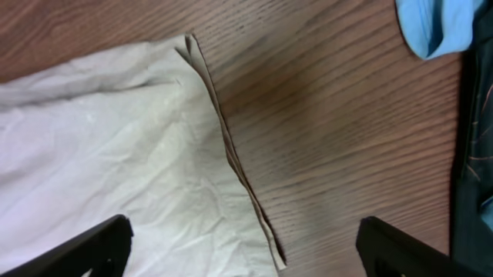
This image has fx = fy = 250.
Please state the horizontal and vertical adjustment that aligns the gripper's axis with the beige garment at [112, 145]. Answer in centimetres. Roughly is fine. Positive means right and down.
(-13, 3)

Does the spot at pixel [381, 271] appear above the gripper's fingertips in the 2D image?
no

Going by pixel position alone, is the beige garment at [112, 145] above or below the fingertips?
above

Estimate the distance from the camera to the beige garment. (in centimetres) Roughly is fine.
23

